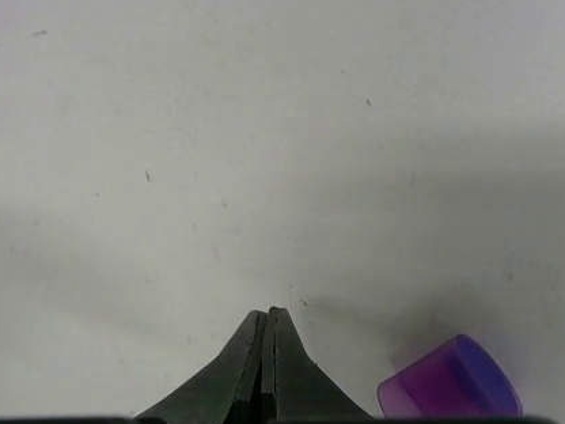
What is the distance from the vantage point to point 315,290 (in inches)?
6.82

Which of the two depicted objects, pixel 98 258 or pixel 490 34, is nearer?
pixel 490 34

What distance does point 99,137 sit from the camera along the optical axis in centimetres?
22.2

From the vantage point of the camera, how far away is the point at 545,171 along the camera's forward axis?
0.127m

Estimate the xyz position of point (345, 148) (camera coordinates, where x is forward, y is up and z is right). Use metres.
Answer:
(0.157, 0.018, 0.018)

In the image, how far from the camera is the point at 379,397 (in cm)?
15.7

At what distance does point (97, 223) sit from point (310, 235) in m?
0.110

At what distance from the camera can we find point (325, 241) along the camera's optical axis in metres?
0.167

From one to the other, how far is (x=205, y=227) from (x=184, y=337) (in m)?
0.051

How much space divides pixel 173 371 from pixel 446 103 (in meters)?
0.156

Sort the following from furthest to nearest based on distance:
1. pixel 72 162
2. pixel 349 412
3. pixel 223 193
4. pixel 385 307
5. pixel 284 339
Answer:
pixel 72 162 → pixel 223 193 → pixel 385 307 → pixel 284 339 → pixel 349 412

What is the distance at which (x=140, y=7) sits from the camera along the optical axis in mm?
194

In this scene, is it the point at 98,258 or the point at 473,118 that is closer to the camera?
the point at 473,118

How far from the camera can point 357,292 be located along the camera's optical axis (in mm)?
164

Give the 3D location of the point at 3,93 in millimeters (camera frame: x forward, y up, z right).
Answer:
(256, 56, -131)

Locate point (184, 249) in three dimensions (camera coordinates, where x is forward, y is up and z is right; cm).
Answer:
(20.5, -1.4, -3.8)

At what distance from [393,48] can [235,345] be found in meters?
0.087

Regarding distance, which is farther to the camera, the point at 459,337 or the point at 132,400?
the point at 132,400

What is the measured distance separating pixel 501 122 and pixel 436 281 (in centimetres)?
4.6

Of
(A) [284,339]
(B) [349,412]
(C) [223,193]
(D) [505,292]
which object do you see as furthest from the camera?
(C) [223,193]

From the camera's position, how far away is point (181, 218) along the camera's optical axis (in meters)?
0.203

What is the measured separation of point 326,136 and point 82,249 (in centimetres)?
14.0

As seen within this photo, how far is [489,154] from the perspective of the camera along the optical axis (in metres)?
0.134
